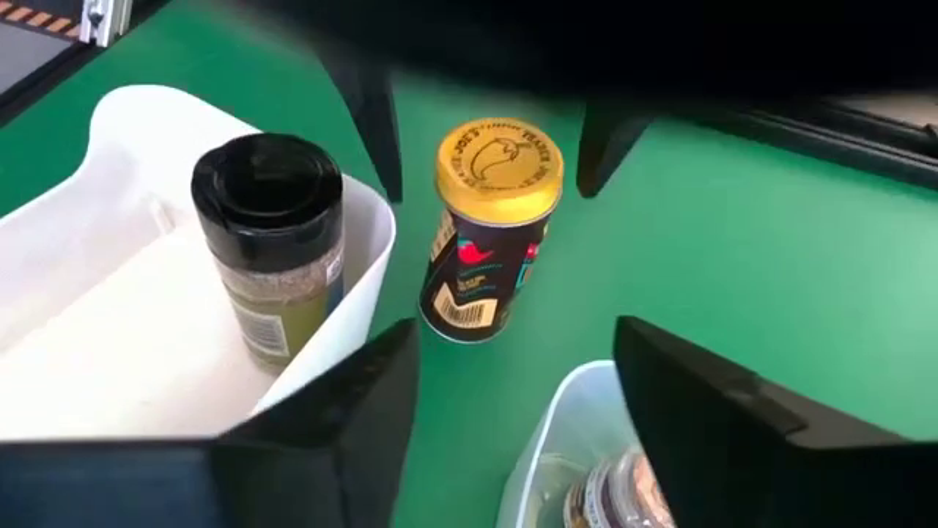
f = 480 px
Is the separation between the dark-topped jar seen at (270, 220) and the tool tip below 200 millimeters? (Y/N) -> Y
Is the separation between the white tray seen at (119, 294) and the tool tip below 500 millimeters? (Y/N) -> Y
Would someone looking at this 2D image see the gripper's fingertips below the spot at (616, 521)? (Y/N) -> N
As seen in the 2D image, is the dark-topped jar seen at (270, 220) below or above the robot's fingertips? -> above
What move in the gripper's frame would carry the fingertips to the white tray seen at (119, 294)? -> 178 millimeters left; 40 millimeters down; 111 millimeters forward
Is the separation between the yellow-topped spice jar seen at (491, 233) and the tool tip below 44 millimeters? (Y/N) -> N
